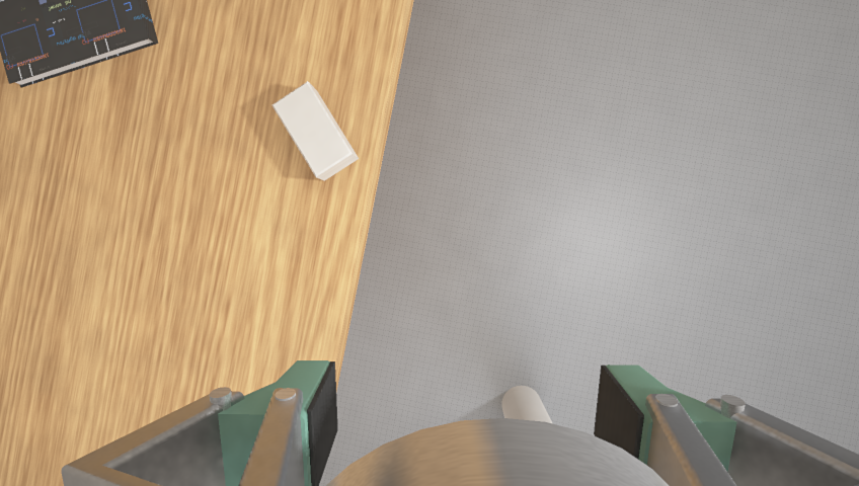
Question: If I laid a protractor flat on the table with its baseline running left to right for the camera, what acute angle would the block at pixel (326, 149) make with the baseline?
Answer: 58 degrees

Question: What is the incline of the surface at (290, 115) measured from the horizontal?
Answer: 0 degrees

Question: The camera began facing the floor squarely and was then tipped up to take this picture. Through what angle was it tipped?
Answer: 4 degrees

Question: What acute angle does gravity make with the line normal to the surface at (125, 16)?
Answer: 0 degrees

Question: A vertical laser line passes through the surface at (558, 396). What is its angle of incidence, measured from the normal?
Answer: 0 degrees

